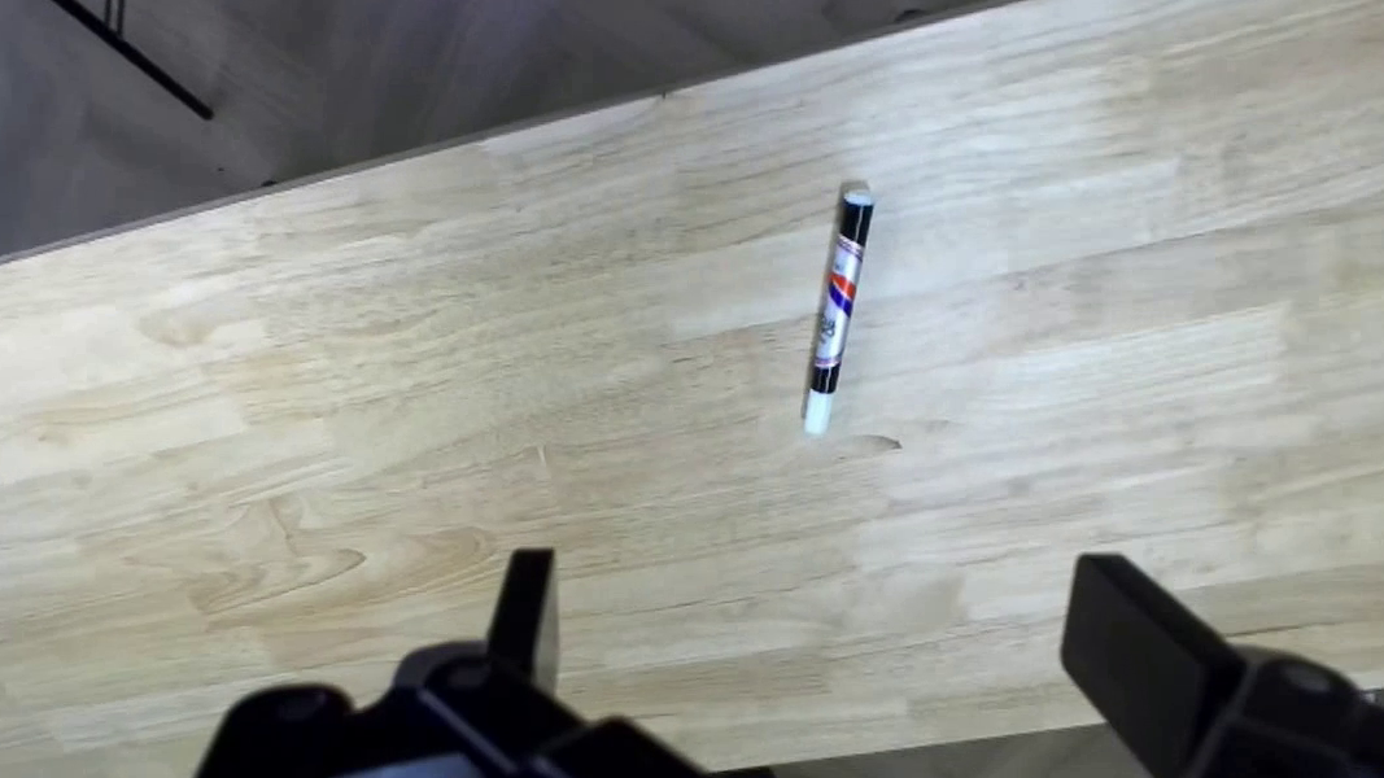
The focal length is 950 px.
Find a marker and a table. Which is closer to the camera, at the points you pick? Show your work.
Marker: at (838, 313), depth ≈ 53.6 cm
Table: at (323, 390), depth ≈ 59.9 cm
Comparison: 53.6 < 59.9
Closer to the camera: marker
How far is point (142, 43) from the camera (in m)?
1.159
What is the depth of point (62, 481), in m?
0.649
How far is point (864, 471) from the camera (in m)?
0.607
